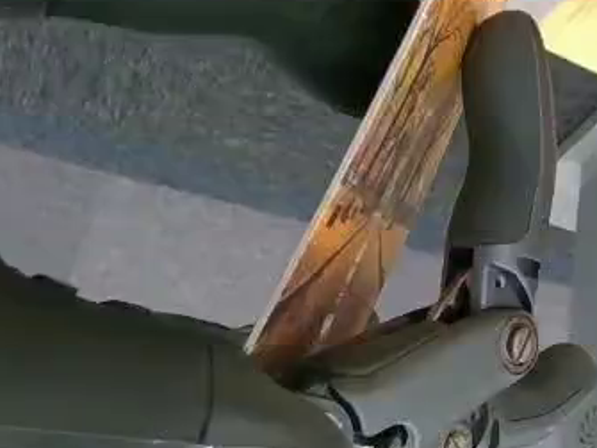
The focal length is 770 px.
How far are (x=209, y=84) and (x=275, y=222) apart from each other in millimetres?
409

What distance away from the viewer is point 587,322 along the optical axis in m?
1.19

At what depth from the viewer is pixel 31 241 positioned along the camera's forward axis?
1709mm

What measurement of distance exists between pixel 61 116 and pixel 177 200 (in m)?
0.28

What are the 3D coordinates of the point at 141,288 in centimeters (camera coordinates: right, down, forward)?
(-34.4, 14.3, 185.6)

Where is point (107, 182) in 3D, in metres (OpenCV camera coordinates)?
(-0.347, -0.080, 1.530)

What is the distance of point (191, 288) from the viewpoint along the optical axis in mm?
1852

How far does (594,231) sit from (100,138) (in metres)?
0.87

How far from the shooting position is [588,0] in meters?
0.19

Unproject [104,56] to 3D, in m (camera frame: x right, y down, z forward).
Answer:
(-0.296, -0.263, 1.261)

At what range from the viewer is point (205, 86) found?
1303 mm

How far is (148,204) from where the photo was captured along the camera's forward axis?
1.58 meters

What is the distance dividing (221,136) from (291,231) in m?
0.32

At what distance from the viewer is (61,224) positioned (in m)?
1.65

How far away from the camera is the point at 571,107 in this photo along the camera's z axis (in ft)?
4.11

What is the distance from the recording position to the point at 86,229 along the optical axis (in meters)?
1.66
